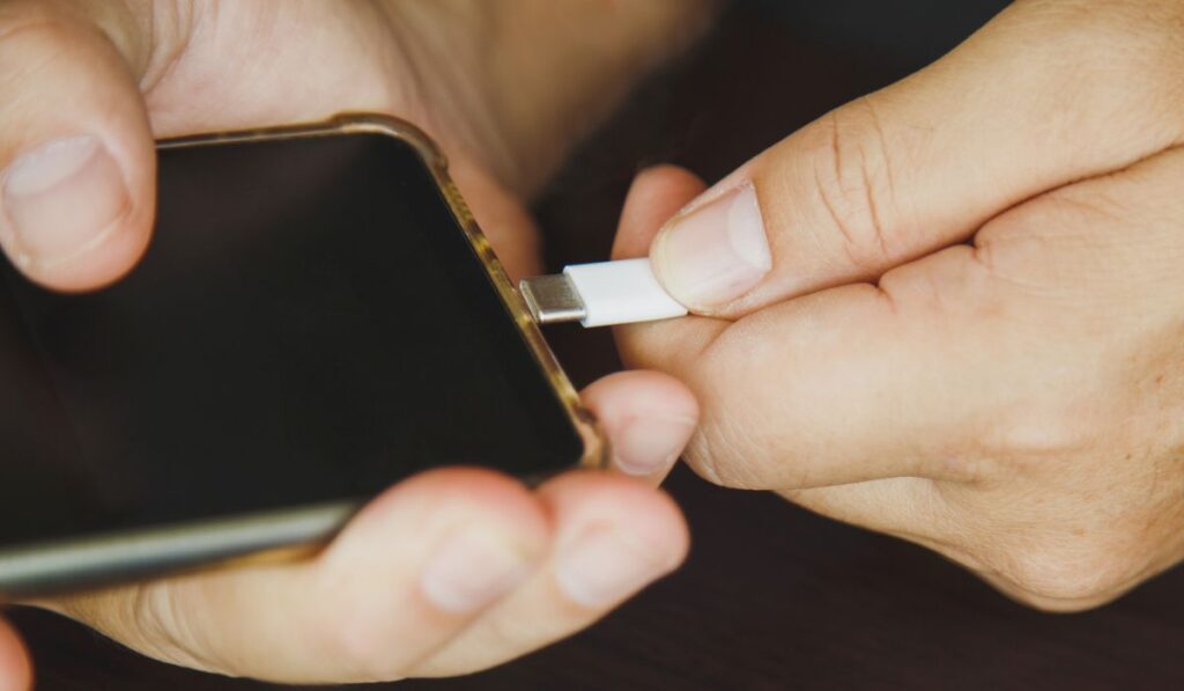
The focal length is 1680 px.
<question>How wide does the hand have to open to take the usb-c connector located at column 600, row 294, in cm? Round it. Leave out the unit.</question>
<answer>1</answer>
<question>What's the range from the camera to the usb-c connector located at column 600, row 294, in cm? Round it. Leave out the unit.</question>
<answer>26</answer>
